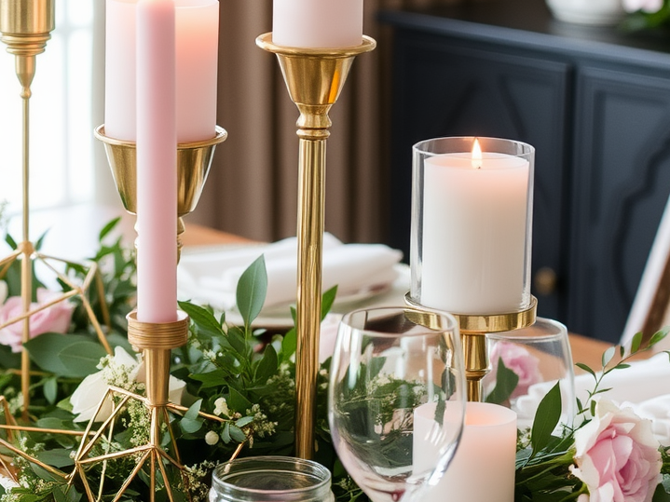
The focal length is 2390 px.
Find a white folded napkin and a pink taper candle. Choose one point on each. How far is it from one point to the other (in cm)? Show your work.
White folded napkin: at (281, 270), depth ≈ 191.6 cm
Pink taper candle: at (156, 148), depth ≈ 135.3 cm
Gap in the image plane ≈ 11.7 cm
Depth gap = 191.6 - 135.3 = 56.3 cm
Total distance = √(gap in the image plane² + depth gap²) = √(11.7² + 56.3²) = 57.5 cm
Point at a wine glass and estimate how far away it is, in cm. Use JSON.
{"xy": [395, 413], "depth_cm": 130.5}
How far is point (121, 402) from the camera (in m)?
1.443
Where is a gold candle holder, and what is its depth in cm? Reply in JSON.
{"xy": [313, 134], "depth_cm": 141.5}
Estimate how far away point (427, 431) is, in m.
1.303
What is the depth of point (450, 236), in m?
1.395
